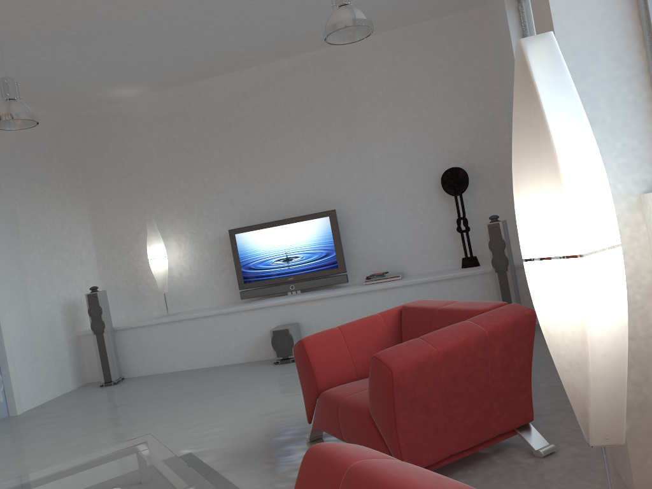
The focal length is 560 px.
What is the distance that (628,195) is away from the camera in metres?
2.18

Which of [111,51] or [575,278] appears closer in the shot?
[575,278]

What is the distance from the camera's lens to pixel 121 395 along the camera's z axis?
5.97 m

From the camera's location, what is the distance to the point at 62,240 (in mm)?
7063

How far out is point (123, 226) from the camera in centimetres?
753

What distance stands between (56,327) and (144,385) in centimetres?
139

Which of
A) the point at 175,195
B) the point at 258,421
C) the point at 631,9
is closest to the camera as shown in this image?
the point at 631,9

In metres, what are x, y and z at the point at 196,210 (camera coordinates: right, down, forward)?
(-1.67, -0.44, 7.27)

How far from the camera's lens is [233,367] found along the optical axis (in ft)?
20.9

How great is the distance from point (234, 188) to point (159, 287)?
155 cm

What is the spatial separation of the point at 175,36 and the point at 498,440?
4780 mm

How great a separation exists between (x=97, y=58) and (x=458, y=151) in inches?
159

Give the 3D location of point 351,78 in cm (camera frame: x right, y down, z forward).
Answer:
(31, -197, 671)

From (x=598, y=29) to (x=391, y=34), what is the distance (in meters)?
4.71

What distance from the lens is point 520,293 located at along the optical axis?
19.1ft

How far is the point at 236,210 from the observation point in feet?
23.4

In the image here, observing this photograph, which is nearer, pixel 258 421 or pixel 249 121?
pixel 258 421

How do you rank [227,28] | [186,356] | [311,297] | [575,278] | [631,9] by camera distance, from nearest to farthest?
[575,278], [631,9], [227,28], [311,297], [186,356]

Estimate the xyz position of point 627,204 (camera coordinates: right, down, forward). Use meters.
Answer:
(1.16, -0.16, 2.18)

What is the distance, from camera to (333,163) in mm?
6817

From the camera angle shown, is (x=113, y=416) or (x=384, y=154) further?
(x=384, y=154)

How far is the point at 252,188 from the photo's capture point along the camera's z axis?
7077 mm

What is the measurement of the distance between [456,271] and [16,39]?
481 centimetres
